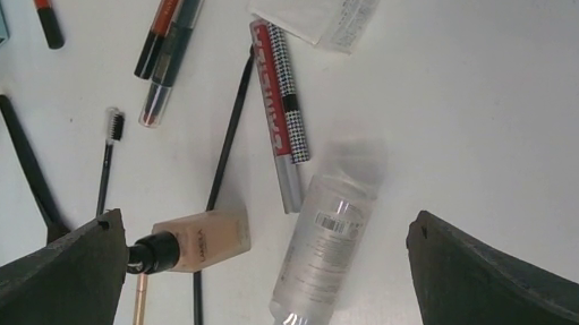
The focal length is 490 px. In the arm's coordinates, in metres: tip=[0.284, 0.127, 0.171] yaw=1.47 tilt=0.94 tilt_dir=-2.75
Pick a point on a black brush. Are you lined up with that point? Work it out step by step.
Black brush: pixel (117, 118)
Where the gripper would land if lowered straight down: (418, 168)
Error right in the picture ≈ -0.255 m
Error up in the picture ≈ 0.028 m
Picture right, in the arm's axes = (cos(yaw), sin(yaw)) = (cos(1.47), sin(1.47)) = (0.101, 0.995)
Picture up, in the arm's axes = (-sin(yaw), cos(yaw)) = (-0.995, 0.101)
Move = error right × picture right + error up × picture up = -0.255 × (0.101, 0.995) + 0.028 × (-0.995, 0.101) = (-0.054, -0.251) m
New position = tip + move = (0.284, 0.127) + (-0.054, -0.251) = (0.230, -0.124) m
Length of the move = √((-0.054)² + (-0.251)²) = 0.257 m
Lined up (within 0.02 m)? 0.257 ≥ 0.02, so no
